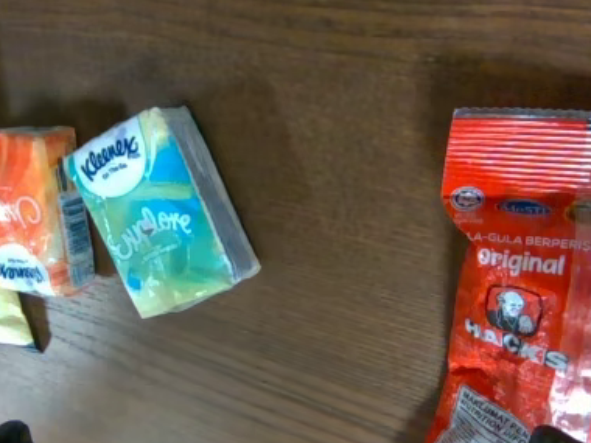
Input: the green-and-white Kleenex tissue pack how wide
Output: About 5.4cm, judging by the image.
